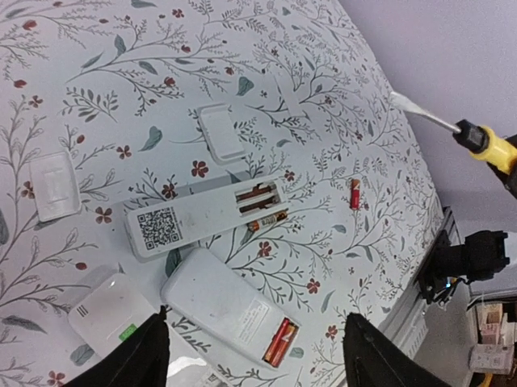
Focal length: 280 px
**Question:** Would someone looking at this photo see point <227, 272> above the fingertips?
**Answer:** Yes.

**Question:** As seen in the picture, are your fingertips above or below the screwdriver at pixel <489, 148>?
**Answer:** Below.

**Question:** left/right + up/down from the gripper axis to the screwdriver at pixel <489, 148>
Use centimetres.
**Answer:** Right by 12.1 centimetres / up by 6.0 centimetres.

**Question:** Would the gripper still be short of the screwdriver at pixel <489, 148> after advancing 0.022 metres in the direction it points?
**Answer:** Yes.

